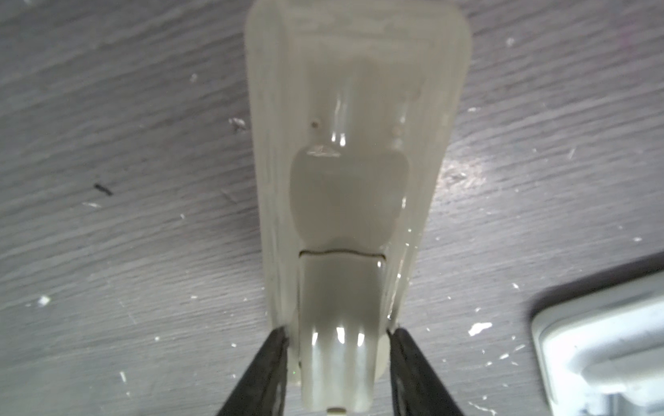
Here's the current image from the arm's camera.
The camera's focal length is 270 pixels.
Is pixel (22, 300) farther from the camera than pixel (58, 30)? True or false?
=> true
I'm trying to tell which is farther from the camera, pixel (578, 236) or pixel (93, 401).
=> pixel (93, 401)
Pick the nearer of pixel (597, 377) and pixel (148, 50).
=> pixel (148, 50)
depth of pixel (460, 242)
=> 102 millimetres
